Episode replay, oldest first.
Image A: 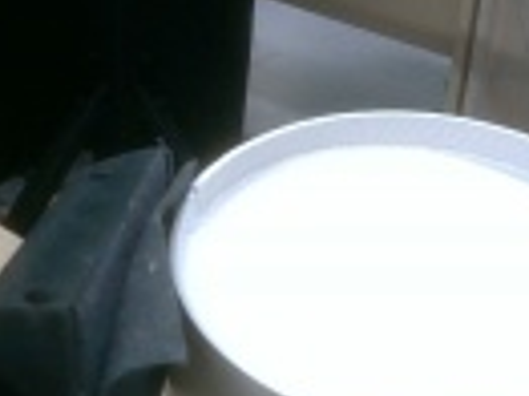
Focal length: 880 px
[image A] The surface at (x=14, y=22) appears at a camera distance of 1.310 m.
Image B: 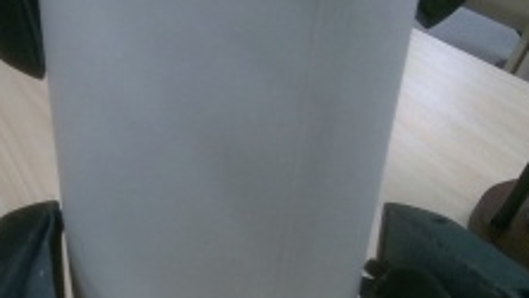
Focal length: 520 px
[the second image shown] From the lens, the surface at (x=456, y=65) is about 0.429 m away.
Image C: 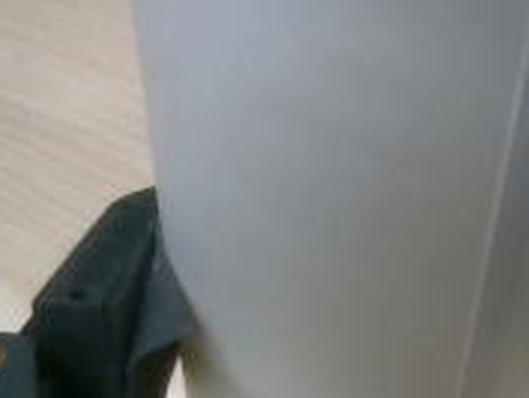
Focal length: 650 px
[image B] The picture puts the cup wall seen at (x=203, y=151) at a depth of 0.057 m.
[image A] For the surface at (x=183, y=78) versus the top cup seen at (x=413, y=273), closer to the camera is the top cup seen at (x=413, y=273).
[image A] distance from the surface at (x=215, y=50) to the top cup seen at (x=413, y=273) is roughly 1.403 m
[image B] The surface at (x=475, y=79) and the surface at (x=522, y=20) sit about 1.556 m from each other.
